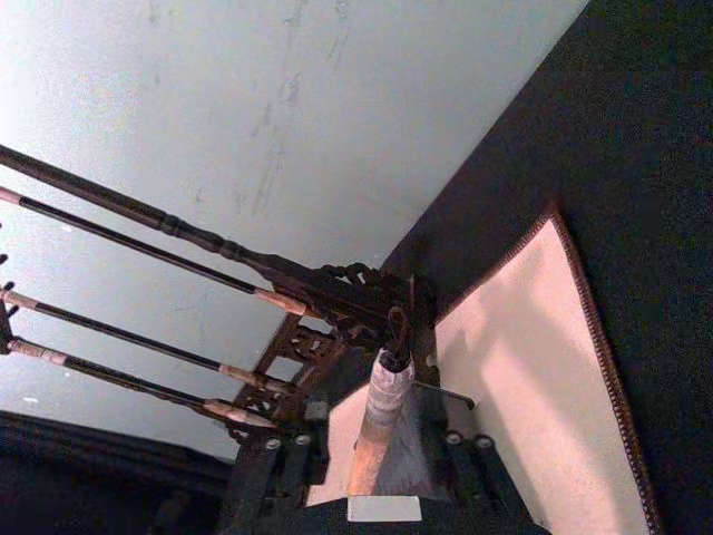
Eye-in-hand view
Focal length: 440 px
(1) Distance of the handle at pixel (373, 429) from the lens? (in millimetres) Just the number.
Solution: 169
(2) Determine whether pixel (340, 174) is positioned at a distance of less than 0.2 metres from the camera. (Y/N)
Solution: N
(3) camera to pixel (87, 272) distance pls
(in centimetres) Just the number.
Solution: 58.9
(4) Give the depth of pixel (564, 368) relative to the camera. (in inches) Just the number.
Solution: 7.9
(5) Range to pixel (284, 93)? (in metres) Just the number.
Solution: 0.378
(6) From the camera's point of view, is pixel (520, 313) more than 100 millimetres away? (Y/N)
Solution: Y
